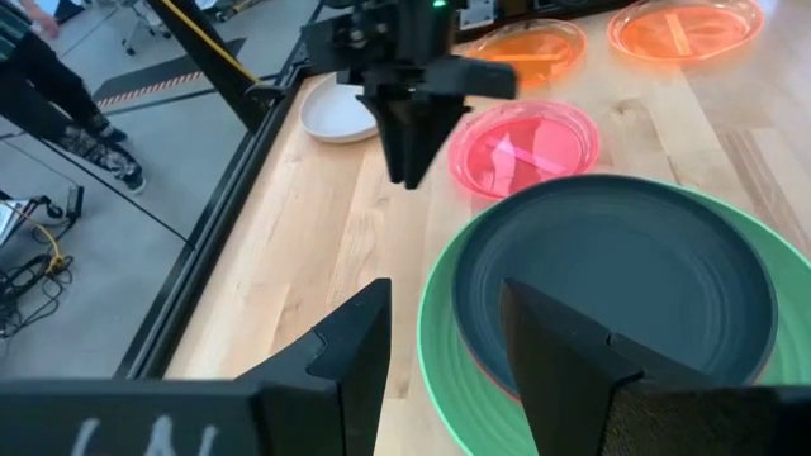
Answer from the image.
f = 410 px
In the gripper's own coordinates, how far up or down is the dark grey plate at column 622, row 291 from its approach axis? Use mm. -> You'd move 87 mm down.
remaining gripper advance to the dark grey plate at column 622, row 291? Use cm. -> About 17 cm along the axis.
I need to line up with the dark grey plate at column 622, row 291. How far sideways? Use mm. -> About 145 mm right.
